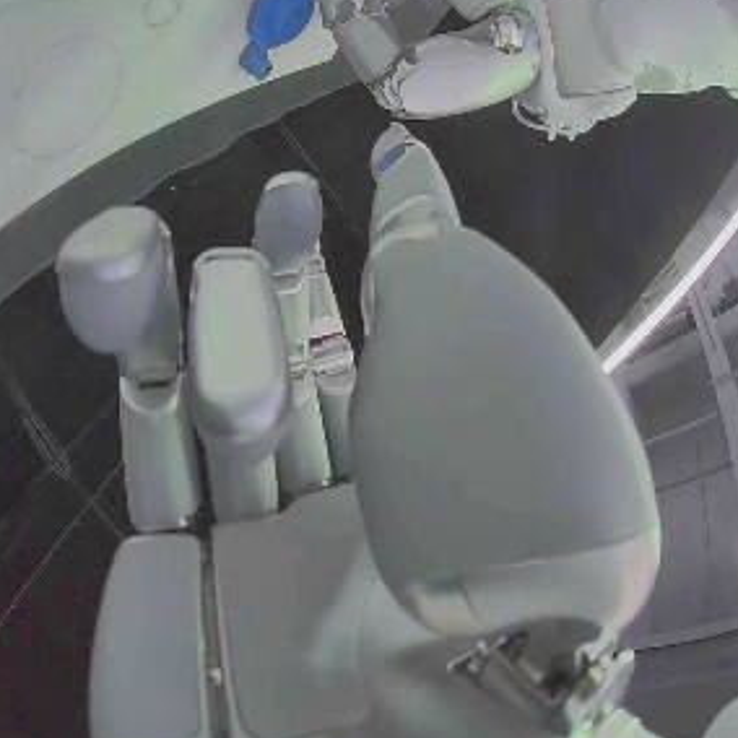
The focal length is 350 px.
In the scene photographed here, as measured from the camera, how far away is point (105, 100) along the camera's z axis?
0.453 feet

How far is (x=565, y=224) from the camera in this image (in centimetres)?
88.5

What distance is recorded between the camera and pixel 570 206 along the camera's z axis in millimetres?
850

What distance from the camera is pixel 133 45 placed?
0.415 feet

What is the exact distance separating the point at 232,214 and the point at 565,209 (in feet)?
2.967

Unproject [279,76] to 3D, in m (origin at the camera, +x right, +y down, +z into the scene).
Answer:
(-0.097, -0.234, 0.298)

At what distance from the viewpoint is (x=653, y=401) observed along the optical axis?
7.715 feet

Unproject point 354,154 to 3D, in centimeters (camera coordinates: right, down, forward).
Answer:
(-4.3, -45.5, 85.6)

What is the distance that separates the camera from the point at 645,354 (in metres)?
2.530

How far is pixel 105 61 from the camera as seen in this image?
0.118 m

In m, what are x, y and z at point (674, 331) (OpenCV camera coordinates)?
(2.527, -0.111, 2.238)

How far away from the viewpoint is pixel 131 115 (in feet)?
0.547

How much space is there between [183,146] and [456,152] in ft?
2.581

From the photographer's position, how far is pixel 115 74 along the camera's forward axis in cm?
13.1

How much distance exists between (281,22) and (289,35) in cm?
1.8
